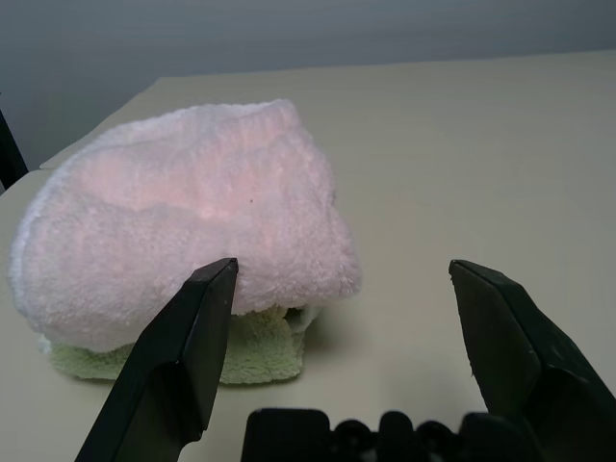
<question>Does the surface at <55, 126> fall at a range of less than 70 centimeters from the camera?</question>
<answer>nope</answer>
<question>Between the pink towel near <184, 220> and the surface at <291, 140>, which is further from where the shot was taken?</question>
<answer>surface at <291, 140></answer>
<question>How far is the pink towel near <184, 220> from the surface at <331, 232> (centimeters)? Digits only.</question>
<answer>5.8</answer>
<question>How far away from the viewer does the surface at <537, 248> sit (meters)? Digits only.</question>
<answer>0.263</answer>
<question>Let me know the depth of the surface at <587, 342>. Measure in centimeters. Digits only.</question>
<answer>19.2</answer>
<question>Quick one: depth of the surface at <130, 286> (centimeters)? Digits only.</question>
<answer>13.1</answer>
